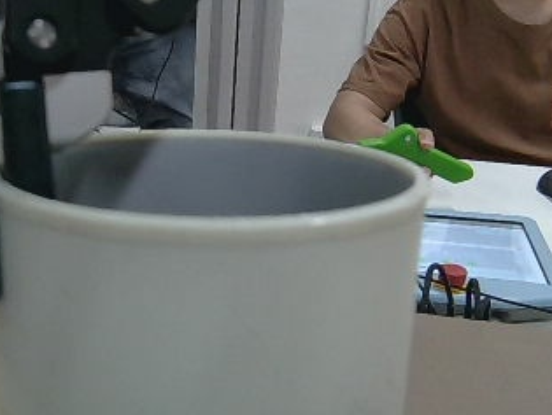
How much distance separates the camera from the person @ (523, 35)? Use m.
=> 1.474m
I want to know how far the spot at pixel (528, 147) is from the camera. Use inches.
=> 60.2in
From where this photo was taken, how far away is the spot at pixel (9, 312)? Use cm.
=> 14.1cm
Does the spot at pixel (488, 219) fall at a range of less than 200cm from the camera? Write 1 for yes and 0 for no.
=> 1
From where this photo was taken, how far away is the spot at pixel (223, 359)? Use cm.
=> 12.6cm
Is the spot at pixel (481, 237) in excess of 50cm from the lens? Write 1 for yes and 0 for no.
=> 1
